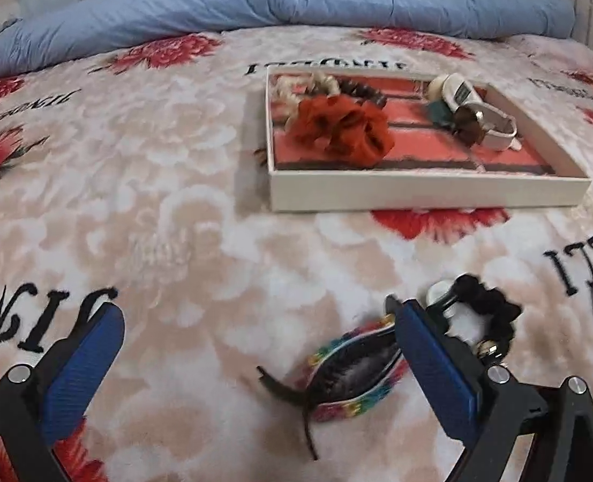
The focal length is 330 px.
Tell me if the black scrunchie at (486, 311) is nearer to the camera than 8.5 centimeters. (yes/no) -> no
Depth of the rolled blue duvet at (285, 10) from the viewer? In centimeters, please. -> 67.5
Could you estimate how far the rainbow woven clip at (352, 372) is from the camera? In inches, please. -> 5.6
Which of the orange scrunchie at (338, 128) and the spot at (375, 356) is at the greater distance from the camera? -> orange scrunchie at (338, 128)
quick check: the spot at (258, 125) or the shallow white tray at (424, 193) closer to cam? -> shallow white tray at (424, 193)
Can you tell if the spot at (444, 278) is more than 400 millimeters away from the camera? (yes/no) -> no
